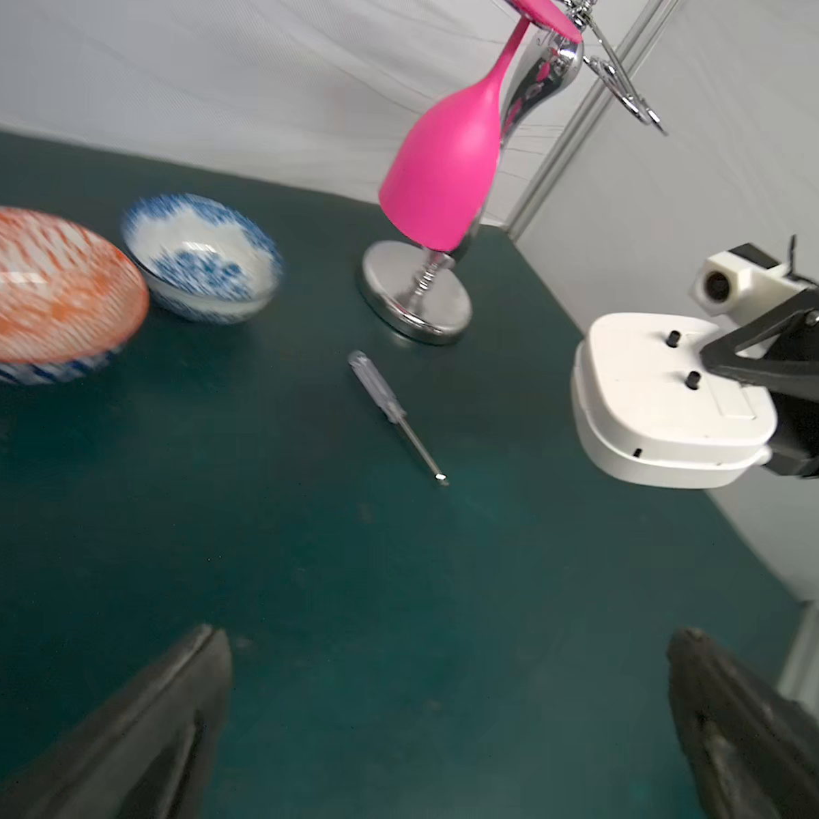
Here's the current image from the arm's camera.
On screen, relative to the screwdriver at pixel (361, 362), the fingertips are lower.
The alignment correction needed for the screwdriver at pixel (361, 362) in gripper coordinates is 83 millimetres to the left and 78 millimetres down.
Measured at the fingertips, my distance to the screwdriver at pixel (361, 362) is 357 millimetres.
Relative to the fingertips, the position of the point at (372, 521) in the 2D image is higher.
